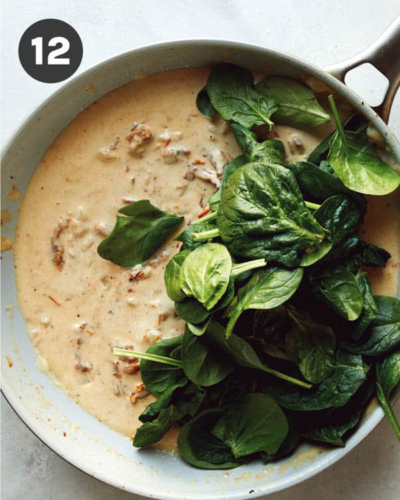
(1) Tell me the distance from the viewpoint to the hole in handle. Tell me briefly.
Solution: 636 mm.
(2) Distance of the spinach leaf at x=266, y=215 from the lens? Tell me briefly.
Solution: Depth: 559 mm.
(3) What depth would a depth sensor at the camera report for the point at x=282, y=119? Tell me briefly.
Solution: 606 mm, roughly.
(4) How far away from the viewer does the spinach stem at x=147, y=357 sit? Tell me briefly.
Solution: It's roughly 595 mm from the lens.
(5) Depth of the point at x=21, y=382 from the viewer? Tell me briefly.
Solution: Somewhere near 627 mm.
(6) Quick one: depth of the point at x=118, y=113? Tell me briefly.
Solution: Around 622 mm.
